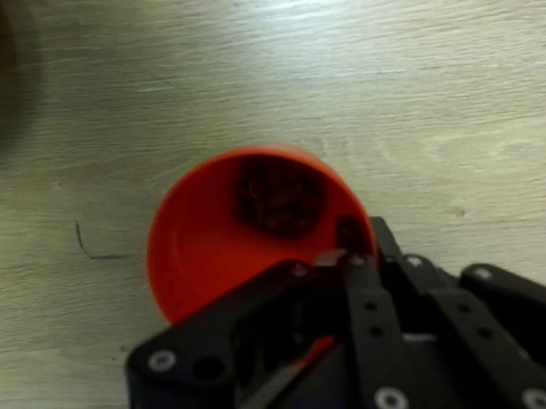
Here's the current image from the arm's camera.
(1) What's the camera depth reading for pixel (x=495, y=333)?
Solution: ~9 cm.
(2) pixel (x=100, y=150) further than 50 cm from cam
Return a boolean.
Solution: False
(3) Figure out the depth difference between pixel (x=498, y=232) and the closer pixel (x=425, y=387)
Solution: ~21 cm.
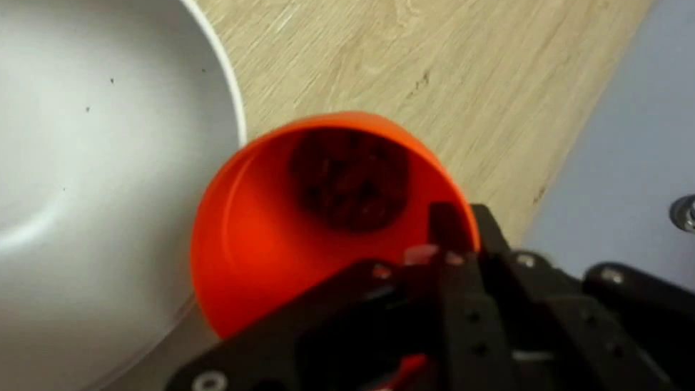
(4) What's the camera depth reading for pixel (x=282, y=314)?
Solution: ~11 cm.
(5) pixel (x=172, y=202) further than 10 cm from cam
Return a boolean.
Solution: True
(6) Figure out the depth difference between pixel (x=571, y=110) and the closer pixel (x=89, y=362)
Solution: ~37 cm.
